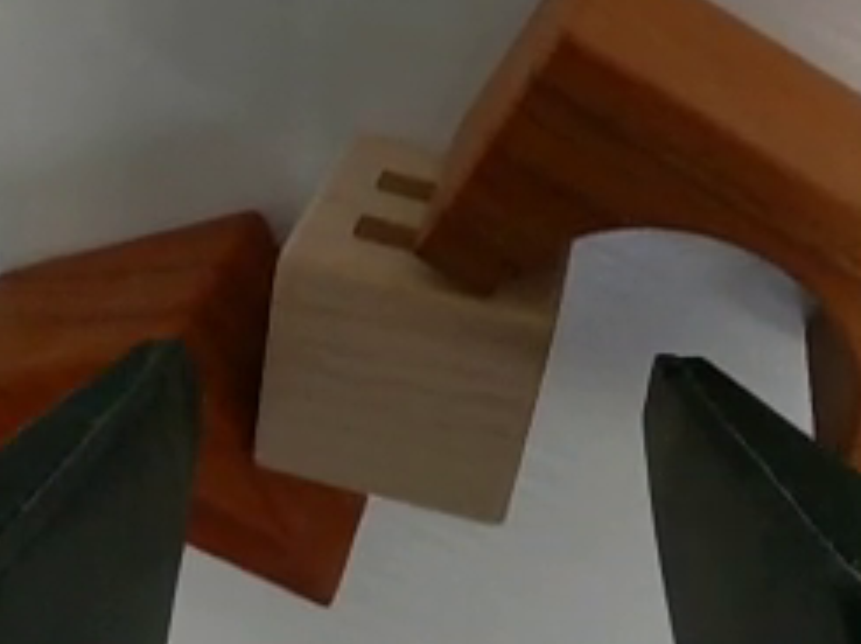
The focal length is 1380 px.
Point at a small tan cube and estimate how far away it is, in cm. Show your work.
Pixel: (397, 376)
Opposite edges: (273, 290), (545, 358)
Apparent size = sqrt((545 - 273)^2 + (358 - 290)^2) = 280 px
True size ≈ 2.9 cm
Depth = focal length * true size / apparent size = 1380 * 2.9 / 280 = 14.3 cm
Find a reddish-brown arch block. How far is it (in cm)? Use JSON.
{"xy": [638, 110], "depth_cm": 12.7}
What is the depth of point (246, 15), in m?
0.16
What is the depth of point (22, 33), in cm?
16.7
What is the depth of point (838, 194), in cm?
12.9
